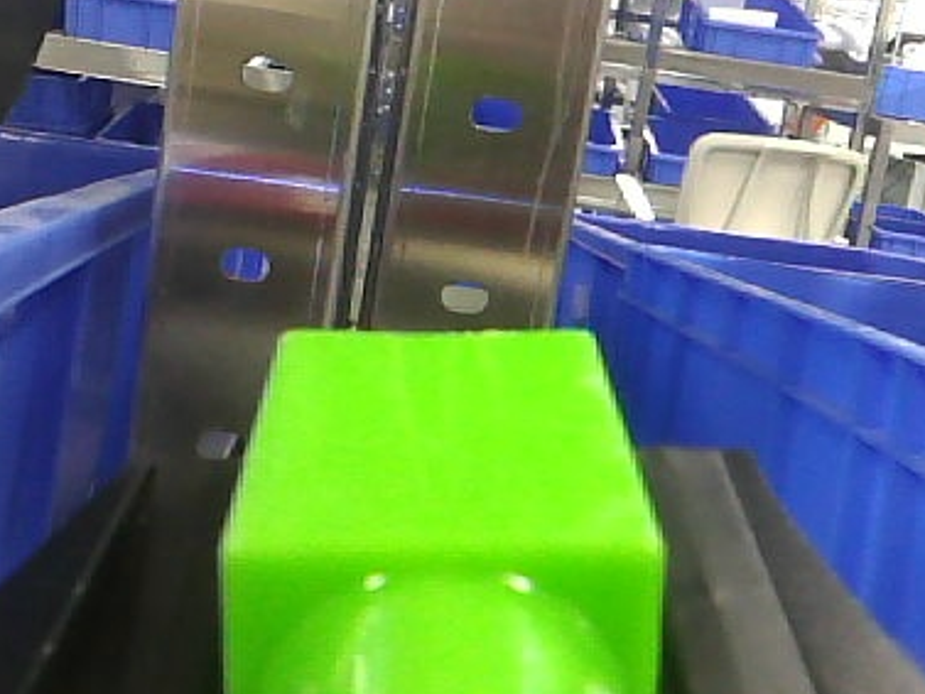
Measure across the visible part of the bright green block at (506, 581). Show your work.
Actual size ≈ 3.0 cm
Endpoints: (224, 581), (661, 581)
Apparent size = 661 - 224 = 437 px
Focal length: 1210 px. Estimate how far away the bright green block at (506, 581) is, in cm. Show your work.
Depth = focal length × actual size / apparent size = 1210 × 3.0 / 437 = 8.3 cm
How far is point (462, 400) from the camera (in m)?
0.101
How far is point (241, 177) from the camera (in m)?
0.290
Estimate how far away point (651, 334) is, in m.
0.556
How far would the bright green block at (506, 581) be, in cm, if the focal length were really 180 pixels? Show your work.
Depth = focal length × actual size / apparent size = 180 × 3.0 / 437 = 1.2 cm
